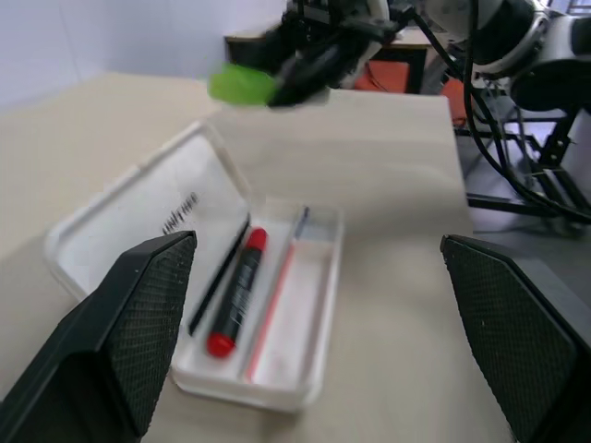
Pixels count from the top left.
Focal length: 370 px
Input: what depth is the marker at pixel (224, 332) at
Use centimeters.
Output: approx. 22 centimeters
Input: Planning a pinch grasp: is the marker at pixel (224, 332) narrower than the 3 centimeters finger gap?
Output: yes
